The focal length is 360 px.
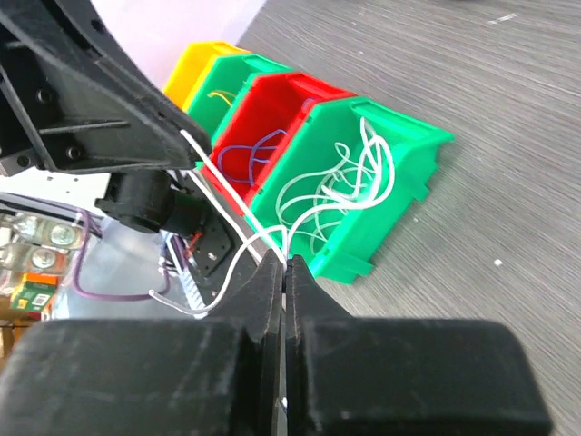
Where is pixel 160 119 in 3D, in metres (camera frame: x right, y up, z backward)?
(-0.061, 0.045, -0.163)

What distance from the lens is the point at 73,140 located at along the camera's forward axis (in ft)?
0.603

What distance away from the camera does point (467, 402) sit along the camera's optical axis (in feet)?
0.099

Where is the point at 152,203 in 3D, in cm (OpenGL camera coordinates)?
(-17.7, 1.9, -45.2)

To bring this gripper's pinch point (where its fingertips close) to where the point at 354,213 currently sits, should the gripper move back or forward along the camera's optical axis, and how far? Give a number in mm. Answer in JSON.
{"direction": "forward", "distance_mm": 141}

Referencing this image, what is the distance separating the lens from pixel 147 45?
2.125ft

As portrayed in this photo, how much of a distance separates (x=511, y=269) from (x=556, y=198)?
2.52 inches

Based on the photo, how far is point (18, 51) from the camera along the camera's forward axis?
157mm

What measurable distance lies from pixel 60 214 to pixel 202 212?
428mm

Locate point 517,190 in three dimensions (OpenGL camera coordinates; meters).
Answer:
(0.186, 0.023, -0.290)

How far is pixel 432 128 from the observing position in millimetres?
317

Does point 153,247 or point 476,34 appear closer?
point 476,34

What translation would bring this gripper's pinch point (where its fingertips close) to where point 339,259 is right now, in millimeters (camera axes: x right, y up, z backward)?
(43, -18, -157)

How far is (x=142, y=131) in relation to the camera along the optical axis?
6.58 inches

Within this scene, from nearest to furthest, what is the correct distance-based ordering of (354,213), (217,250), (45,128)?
(45,128) < (354,213) < (217,250)

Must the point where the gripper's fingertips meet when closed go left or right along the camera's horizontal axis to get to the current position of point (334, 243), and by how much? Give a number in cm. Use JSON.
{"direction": "right", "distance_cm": 3.8}

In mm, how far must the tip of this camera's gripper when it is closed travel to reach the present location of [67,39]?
137

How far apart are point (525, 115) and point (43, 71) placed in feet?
1.137

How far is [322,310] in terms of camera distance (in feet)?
0.284

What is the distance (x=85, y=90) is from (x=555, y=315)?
32.5cm

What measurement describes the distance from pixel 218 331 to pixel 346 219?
264mm

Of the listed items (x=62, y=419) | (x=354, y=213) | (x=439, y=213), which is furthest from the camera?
(x=439, y=213)

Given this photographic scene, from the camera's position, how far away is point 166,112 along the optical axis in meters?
0.168

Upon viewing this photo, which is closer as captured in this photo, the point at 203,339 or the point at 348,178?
the point at 203,339

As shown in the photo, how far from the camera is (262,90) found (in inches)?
17.33

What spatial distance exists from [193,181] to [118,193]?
0.542 feet
